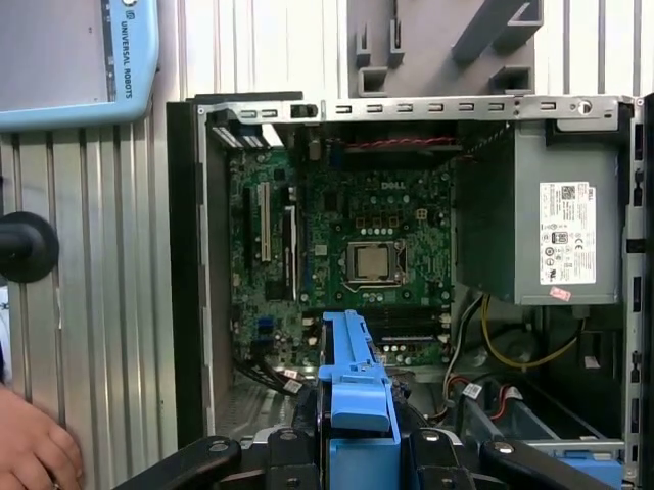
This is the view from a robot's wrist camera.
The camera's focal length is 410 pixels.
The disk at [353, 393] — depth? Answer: about 13.2cm
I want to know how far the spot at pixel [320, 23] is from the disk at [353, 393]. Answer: about 44.2cm
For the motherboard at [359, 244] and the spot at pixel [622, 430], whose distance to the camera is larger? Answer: the motherboard at [359, 244]
